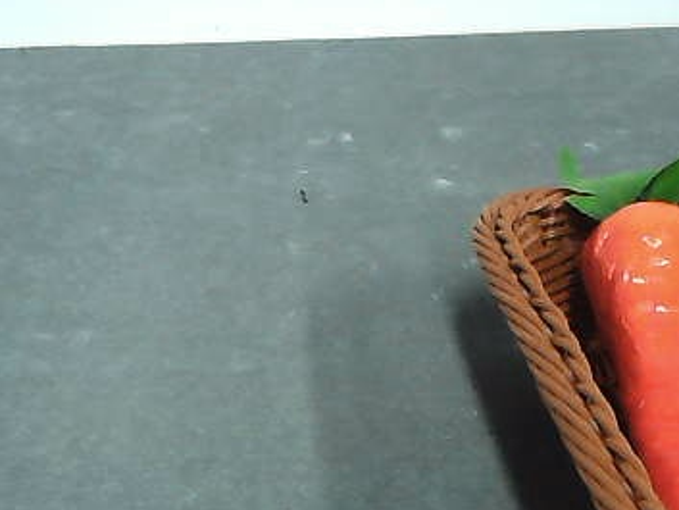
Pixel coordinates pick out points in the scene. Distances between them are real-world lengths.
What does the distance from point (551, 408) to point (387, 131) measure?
1.156 feet

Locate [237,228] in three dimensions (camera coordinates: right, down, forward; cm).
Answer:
(-5.3, -1.4, 45.3)

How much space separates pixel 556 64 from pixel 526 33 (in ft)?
0.27

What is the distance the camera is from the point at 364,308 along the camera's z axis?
389 mm

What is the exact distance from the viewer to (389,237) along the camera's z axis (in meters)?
0.45

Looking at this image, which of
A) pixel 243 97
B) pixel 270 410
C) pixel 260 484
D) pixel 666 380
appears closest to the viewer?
pixel 666 380

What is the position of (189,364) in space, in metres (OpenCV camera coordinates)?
(-0.061, 0.045, 0.351)

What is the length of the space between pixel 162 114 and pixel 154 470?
352 millimetres

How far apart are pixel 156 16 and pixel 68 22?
2.80 inches

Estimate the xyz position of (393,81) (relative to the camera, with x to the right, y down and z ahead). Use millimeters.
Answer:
(39, -125, 654)

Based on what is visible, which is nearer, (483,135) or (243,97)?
(483,135)

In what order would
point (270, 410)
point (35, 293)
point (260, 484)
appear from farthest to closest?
point (35, 293), point (270, 410), point (260, 484)

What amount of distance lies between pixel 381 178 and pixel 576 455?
303 mm

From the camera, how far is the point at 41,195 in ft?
1.59

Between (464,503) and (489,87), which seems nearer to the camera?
(464,503)

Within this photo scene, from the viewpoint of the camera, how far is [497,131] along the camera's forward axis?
22.31 inches

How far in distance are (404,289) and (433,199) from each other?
96mm

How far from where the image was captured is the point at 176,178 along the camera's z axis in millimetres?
506

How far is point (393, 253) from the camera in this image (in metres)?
0.43

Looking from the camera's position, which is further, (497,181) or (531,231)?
(497,181)

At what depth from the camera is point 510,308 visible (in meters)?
0.27

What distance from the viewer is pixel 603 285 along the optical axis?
0.30 metres

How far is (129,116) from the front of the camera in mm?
596
